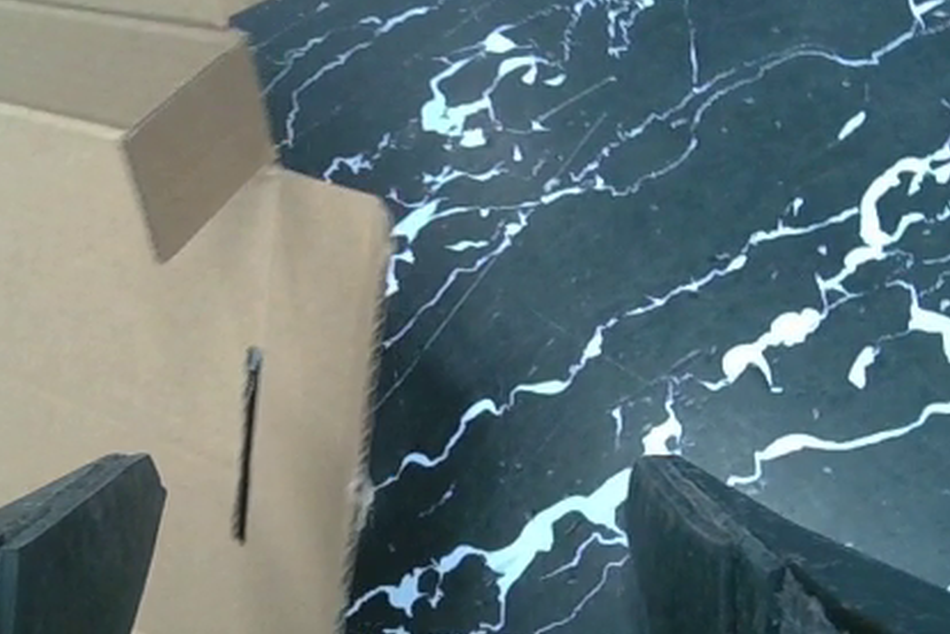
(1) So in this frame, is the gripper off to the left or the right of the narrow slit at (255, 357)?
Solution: right
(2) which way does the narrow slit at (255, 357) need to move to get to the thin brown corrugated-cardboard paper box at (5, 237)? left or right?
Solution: left
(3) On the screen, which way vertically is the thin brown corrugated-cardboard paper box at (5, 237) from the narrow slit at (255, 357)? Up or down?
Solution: up
